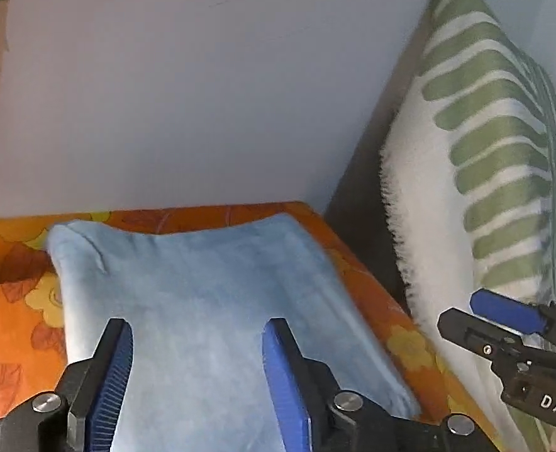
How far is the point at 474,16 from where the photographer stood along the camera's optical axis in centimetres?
39.7

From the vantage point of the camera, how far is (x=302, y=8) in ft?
1.17

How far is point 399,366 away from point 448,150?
0.849 feet

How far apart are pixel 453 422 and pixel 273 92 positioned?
389 mm

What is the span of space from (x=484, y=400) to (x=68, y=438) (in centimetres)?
48.1

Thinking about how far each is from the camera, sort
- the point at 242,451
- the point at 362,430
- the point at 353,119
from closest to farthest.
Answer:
the point at 362,430 → the point at 242,451 → the point at 353,119

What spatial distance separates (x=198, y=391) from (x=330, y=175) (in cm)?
38.1

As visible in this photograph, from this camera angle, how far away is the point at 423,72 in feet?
1.46

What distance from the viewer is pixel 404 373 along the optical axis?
37.6cm

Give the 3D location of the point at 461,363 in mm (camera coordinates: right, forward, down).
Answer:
(238, 428, 168)

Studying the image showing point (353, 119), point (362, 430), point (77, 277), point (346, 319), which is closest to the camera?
point (362, 430)

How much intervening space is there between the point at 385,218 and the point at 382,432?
47.1 centimetres

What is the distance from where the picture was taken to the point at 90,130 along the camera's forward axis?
1.067 ft

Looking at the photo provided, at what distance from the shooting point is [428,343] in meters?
0.43

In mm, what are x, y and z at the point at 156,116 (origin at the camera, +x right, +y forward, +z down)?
(-117, 356, -108)

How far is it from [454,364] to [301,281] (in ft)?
0.78

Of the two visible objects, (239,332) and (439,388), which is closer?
(239,332)

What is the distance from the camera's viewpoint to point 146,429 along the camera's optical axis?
21.2 centimetres

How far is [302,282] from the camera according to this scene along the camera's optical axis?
37.0 cm

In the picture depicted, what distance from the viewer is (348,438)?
0.07 metres

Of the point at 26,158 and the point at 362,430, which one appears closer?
the point at 362,430

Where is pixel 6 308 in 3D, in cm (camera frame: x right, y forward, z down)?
(-21.7, 25.3, 6.9)
